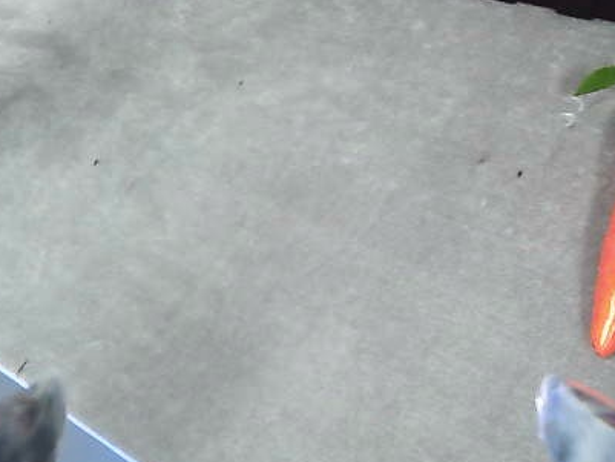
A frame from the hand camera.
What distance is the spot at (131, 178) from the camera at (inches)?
19.5
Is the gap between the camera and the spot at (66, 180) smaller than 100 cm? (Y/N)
Y
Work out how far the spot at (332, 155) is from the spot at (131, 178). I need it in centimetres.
14.8
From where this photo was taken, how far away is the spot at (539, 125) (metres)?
0.422
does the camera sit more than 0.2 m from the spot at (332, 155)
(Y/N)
Y
